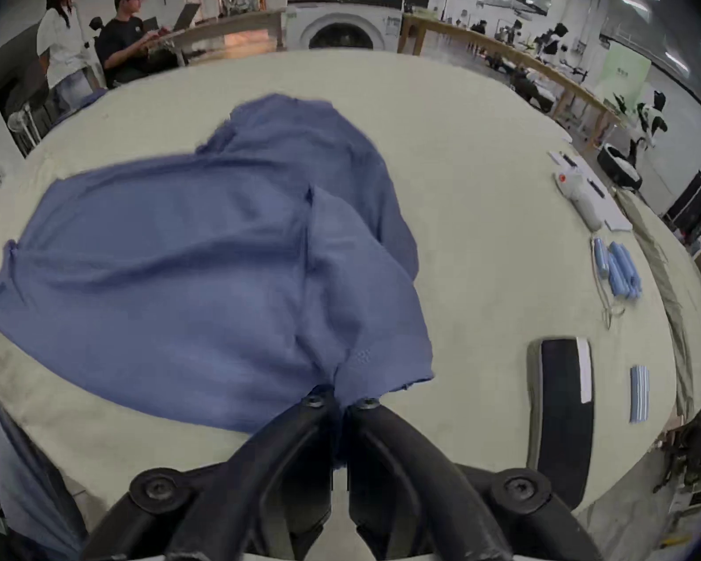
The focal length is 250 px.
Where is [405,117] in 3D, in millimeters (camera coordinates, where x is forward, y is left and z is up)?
(343, -90, 261)

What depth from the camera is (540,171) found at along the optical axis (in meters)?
0.320

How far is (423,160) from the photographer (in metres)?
0.283

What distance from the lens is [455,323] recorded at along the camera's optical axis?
0.611 ft

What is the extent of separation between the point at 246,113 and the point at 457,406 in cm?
37.8

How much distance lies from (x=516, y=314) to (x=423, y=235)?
0.372ft

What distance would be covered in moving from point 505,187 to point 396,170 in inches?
6.01

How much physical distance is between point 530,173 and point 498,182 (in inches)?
3.95

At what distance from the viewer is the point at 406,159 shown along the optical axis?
0.281m

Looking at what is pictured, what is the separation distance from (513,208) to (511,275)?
0.106m

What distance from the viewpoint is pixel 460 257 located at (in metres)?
0.215

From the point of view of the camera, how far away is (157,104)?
37.5cm

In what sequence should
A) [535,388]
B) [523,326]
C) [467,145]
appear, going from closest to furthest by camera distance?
[535,388], [523,326], [467,145]

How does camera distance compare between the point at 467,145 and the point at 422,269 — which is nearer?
the point at 422,269

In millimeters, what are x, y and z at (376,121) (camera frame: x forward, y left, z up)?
(326, -40, 237)

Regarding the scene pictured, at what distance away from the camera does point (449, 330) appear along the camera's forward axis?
18.3 cm

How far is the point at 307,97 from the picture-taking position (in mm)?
363

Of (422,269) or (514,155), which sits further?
(514,155)

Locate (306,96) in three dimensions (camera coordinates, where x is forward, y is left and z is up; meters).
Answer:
(0.364, 0.074, 0.326)

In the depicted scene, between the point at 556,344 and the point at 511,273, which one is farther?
the point at 511,273

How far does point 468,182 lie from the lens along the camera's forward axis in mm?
271

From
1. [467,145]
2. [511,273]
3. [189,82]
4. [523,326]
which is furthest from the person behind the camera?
[189,82]
